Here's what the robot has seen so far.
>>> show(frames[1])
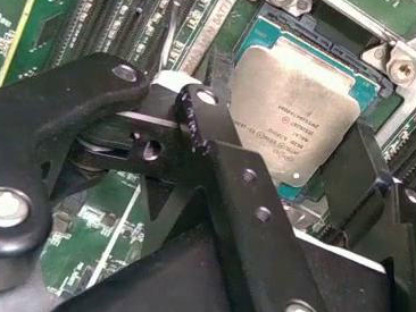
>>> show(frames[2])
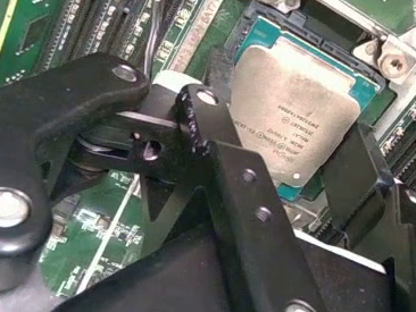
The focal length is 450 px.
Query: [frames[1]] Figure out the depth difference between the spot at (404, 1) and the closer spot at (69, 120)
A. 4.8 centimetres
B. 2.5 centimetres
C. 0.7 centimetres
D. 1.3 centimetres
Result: A
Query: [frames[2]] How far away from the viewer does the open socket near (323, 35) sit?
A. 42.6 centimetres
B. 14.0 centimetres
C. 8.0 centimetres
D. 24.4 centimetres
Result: B
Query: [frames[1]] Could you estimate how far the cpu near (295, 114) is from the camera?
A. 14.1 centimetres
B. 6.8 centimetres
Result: A
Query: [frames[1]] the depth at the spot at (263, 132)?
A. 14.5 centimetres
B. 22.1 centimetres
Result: A
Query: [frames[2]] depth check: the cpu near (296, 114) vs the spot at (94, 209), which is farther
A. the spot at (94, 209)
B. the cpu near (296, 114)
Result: A
